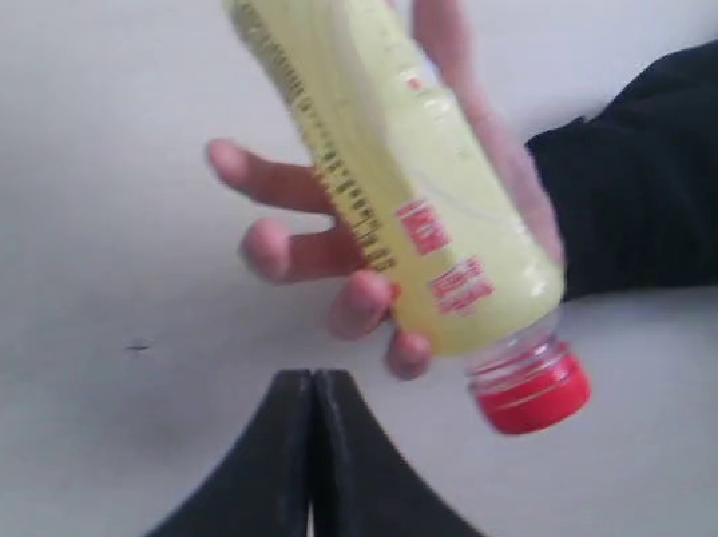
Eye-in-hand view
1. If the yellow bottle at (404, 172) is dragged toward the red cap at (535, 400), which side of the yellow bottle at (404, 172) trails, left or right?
left
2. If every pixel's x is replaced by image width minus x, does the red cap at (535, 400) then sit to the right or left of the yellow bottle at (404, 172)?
left
